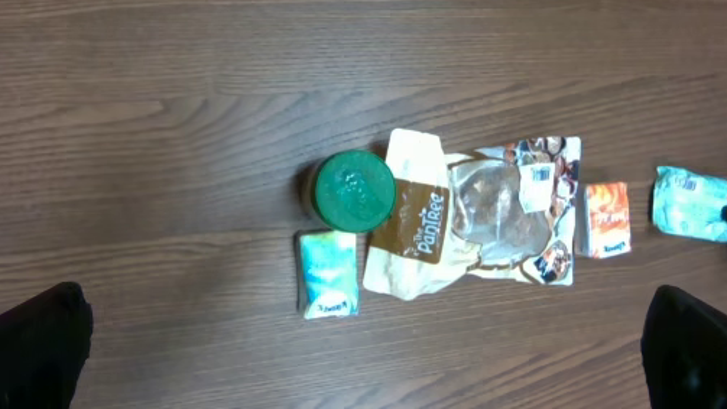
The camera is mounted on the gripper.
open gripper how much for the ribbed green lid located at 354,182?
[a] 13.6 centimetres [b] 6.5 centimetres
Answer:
b
